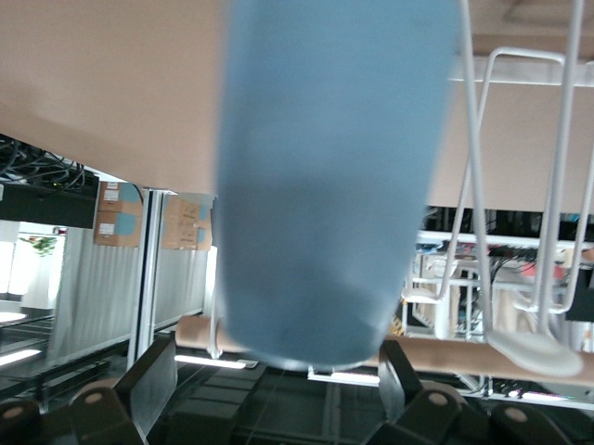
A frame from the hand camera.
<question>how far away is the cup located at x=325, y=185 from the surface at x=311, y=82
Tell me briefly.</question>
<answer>They're about 2.8 cm apart.</answer>
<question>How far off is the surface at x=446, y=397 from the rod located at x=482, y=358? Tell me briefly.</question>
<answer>Around 5.2 cm.</answer>
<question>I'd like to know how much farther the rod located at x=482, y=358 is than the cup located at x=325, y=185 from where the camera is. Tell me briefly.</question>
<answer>4.6 cm.</answer>
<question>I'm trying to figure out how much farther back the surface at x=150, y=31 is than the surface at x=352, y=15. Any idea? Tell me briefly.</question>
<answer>13.5 cm.</answer>
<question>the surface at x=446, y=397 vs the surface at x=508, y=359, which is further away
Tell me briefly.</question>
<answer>The surface at x=508, y=359 is deeper.</answer>
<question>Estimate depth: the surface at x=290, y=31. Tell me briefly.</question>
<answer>That's 9.2 cm.</answer>
